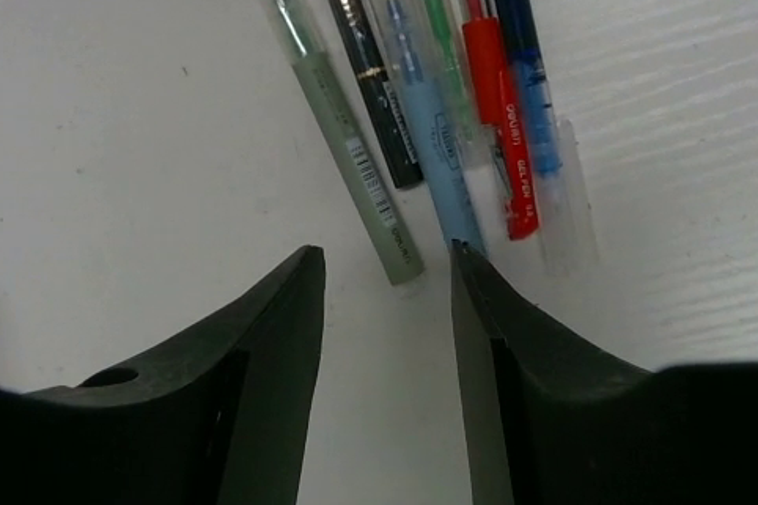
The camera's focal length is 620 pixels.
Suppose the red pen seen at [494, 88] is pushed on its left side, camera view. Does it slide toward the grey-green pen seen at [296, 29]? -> no
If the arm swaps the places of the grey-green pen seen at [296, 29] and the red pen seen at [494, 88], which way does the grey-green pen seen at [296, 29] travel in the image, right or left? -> right
